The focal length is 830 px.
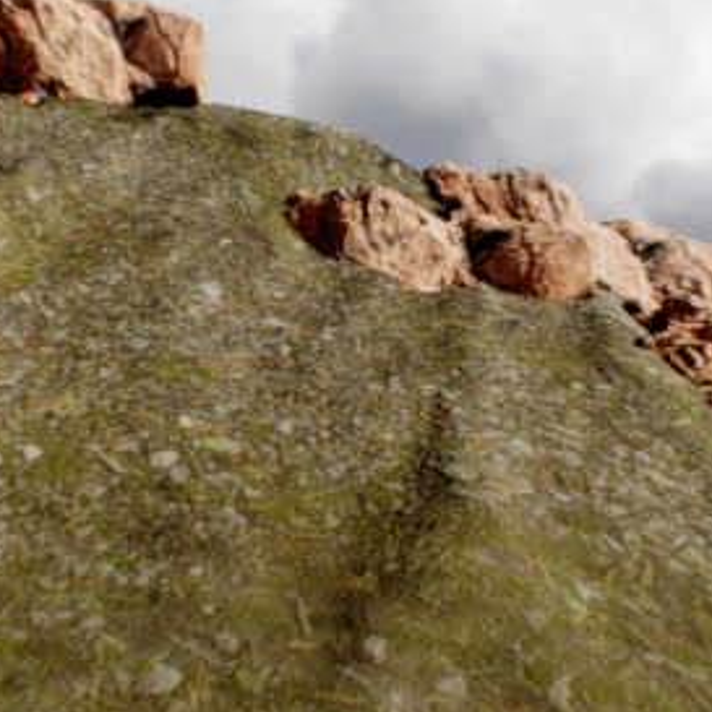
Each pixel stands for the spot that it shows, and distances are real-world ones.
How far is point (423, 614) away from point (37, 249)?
120ft

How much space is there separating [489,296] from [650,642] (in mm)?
34027

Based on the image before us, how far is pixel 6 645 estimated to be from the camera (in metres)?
26.6

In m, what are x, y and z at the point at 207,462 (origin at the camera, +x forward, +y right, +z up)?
(37.21, -6.60, -4.66)

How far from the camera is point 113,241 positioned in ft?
187

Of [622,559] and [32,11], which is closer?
[622,559]

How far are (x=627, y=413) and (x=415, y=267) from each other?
2224 cm

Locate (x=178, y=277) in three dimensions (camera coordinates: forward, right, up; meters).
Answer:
(53.48, -11.41, 5.13)

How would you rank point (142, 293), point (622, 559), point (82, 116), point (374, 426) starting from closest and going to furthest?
point (622, 559), point (374, 426), point (142, 293), point (82, 116)

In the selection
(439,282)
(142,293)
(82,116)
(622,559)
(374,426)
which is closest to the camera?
(622,559)

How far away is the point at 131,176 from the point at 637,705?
56707mm

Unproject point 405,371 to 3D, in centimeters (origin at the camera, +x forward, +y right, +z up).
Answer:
(4668, 276, -78)

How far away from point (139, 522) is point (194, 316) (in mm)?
18884

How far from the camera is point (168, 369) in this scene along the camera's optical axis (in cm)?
4419

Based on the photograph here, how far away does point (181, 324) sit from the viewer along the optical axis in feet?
159

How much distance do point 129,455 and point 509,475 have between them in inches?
663

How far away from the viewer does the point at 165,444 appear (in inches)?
1505

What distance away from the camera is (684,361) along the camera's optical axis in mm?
52113

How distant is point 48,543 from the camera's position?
31473 mm

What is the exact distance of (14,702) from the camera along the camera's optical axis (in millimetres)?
24407

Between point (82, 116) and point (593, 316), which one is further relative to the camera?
point (82, 116)

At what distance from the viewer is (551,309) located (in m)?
58.4

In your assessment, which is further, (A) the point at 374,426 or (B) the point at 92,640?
(A) the point at 374,426
